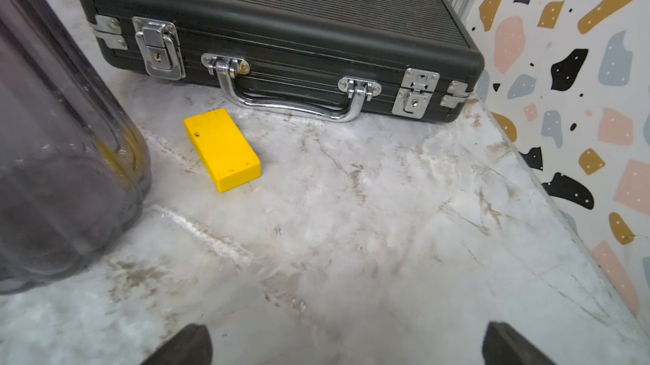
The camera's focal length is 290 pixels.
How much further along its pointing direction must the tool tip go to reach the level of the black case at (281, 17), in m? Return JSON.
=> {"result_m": 0.168}
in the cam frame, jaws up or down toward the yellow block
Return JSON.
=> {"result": "up"}
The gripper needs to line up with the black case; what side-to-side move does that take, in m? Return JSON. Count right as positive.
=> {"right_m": -0.050}
